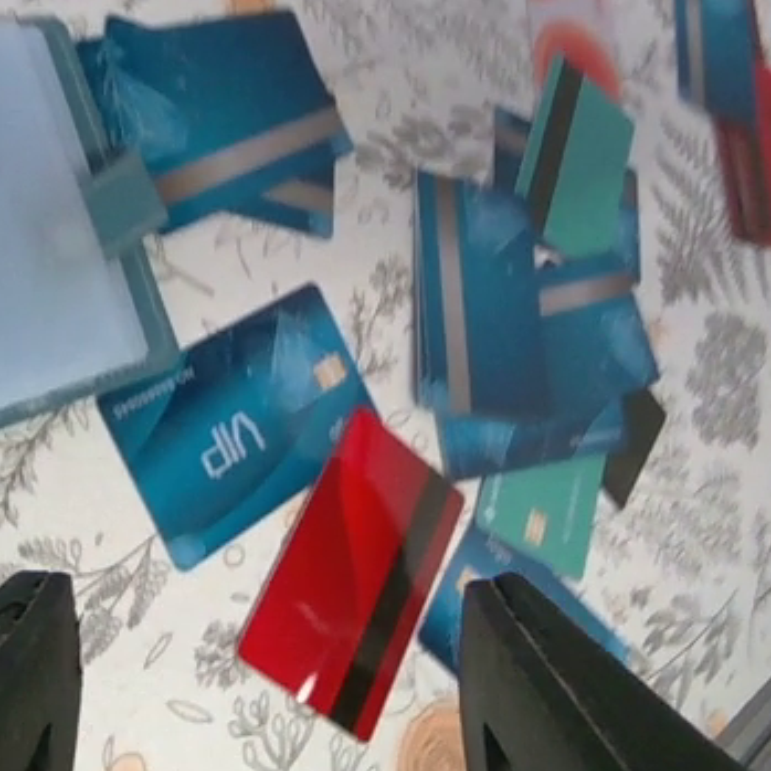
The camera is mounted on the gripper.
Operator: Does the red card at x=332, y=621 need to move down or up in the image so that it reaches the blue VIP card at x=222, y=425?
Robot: up
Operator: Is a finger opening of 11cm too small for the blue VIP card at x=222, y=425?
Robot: no
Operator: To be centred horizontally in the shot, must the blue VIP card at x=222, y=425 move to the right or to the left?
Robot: right
